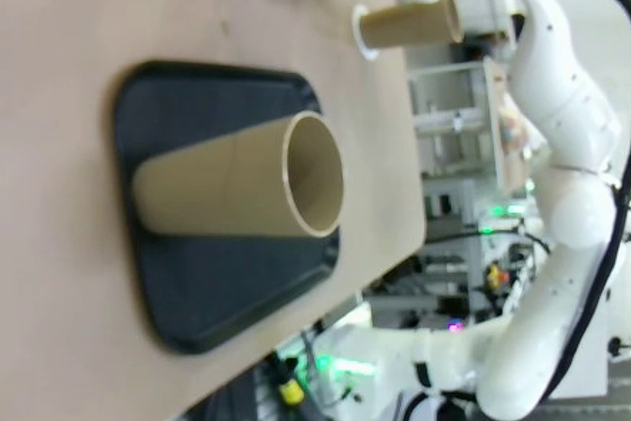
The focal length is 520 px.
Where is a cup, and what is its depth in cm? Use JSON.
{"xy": [264, 180], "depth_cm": 32.4}
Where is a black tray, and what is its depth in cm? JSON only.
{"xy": [210, 287], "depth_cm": 48.7}
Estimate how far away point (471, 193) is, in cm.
224.6
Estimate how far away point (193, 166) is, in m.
0.361
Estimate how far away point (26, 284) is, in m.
0.317
